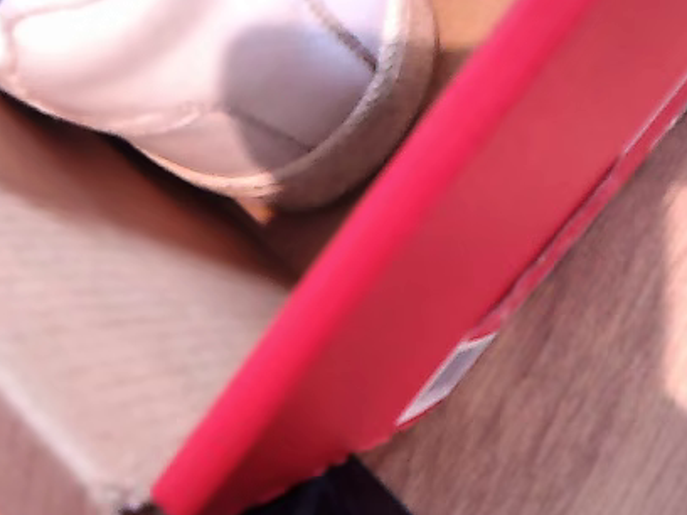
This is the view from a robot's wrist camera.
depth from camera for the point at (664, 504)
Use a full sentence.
In this image, the depth of the point at (664, 504) is roughly 16.6 cm.
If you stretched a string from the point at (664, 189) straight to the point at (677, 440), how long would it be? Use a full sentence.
The 3D distance between the point at (664, 189) and the point at (677, 440) comes to 5.4 cm.
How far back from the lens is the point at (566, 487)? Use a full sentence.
The point at (566, 487) sits 17.3 cm from the camera.
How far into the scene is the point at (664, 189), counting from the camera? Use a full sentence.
The point at (664, 189) has a depth from the camera of 17.1 cm.
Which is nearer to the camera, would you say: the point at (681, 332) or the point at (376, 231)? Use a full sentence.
From the camera's viewpoint, the closer of the point at (681, 332) and the point at (376, 231) is the point at (376, 231).
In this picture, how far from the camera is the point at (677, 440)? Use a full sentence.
Along the camera's viewing axis, the point at (677, 440) is 16.6 cm out.
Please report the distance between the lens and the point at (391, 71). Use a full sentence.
The distance between the lens and the point at (391, 71) is 14.8 cm.
